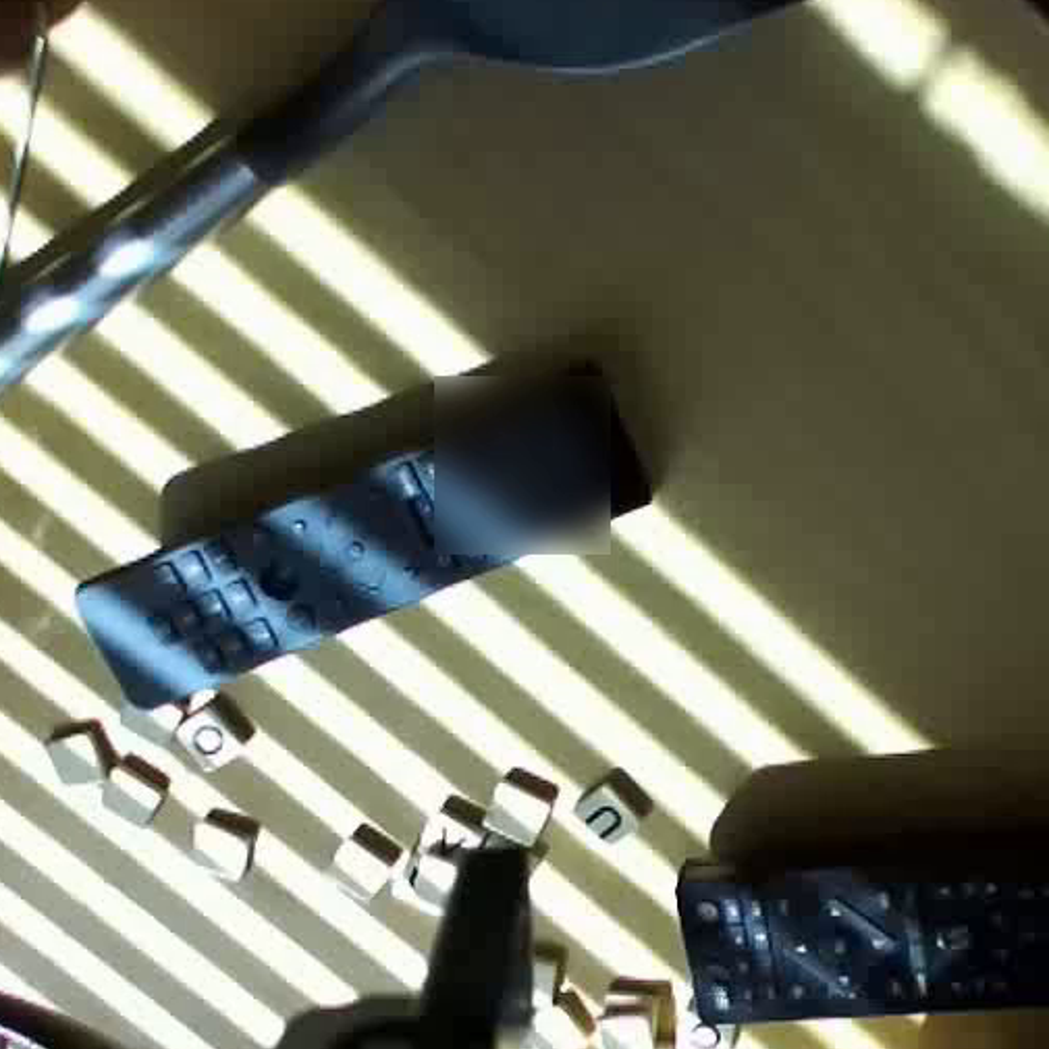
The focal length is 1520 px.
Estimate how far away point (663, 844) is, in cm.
51.1
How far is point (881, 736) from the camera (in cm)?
48.2
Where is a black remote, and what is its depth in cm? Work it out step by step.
Location: (1016, 915)
Endpoints: (934, 840), (944, 1010)
Size in pixels = √((944 - 934)² + (1010 - 840)²) = 170 px
Real size ≈ 5.4 cm
Depth = focal length × real size / size in pixels = 1520 × 5.4 / 170 = 48.3 cm
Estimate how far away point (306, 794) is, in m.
0.528
